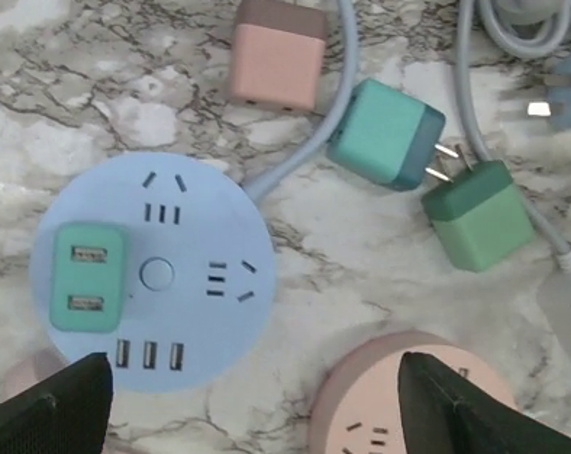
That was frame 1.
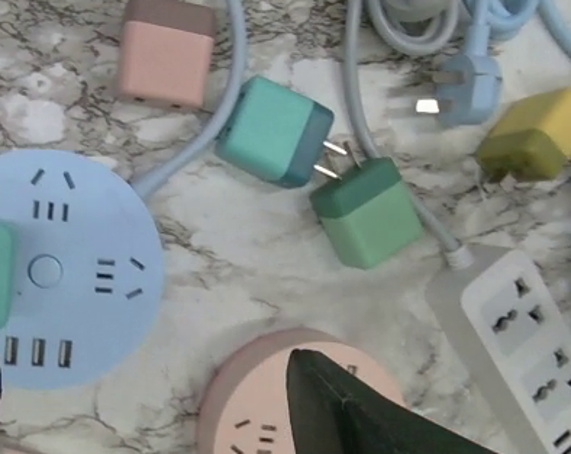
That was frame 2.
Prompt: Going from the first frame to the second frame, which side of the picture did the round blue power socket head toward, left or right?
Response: left

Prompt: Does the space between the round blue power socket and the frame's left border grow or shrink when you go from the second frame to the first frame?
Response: grow

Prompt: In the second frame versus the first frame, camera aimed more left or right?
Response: right

